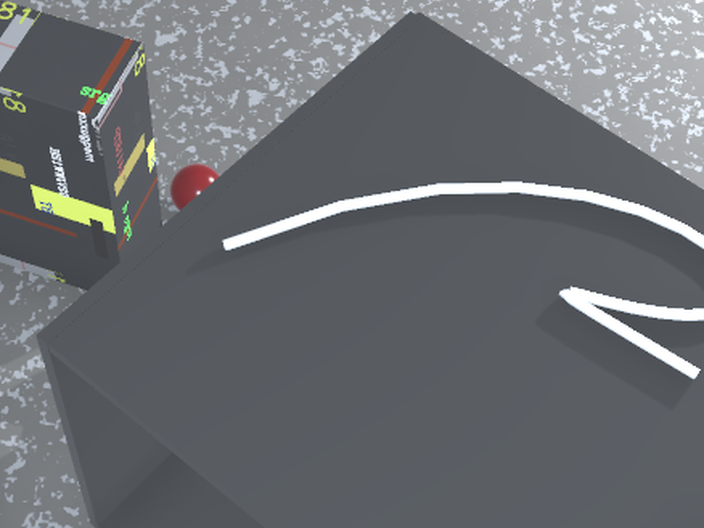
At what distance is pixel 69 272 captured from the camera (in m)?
0.865

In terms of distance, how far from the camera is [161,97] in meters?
0.985

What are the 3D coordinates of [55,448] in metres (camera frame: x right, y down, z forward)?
(-0.196, 0.122, 0.811)

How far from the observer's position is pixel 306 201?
2.105ft

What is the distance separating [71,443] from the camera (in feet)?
2.229

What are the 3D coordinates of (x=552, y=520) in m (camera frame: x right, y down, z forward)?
(0.090, 0.116, 0.552)

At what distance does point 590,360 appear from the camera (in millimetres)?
600

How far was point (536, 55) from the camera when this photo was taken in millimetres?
1040

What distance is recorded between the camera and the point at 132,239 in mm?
842

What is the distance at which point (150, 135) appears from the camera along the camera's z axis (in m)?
0.810
